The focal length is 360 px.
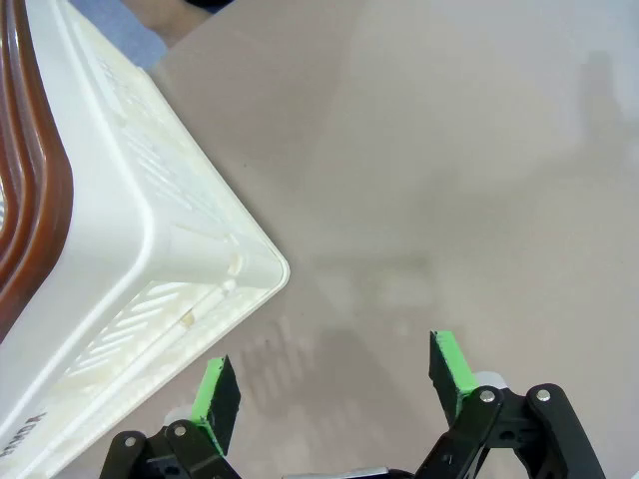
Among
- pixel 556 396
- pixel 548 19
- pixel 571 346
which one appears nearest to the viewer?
pixel 556 396

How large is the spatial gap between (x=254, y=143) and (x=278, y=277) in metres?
0.111

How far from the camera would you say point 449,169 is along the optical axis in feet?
0.814

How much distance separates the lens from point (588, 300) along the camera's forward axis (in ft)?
0.721

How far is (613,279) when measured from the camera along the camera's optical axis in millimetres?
217

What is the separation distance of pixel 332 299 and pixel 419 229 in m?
0.078

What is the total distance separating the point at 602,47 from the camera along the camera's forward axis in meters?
0.238

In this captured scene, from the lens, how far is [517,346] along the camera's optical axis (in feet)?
0.740

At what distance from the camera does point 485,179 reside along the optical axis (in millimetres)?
243

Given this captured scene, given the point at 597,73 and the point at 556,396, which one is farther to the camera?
the point at 597,73

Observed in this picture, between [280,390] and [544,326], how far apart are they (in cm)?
19.9

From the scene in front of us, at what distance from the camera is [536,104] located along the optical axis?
243mm

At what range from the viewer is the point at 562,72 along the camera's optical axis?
242mm

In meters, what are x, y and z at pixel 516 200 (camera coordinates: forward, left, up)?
(0.238, -0.144, 0.033)

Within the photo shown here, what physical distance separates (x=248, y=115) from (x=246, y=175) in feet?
0.171

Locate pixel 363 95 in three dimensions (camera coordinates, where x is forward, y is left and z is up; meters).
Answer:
(0.265, -0.034, 0.117)

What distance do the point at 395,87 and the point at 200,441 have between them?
0.267m

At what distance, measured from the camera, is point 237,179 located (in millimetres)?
271

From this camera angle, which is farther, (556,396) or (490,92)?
(490,92)

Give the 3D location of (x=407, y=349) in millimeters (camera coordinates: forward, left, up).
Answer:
(237, -60, -72)

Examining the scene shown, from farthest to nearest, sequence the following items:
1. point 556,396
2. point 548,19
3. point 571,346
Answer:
point 548,19 > point 571,346 > point 556,396

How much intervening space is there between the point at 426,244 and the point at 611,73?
0.261 m
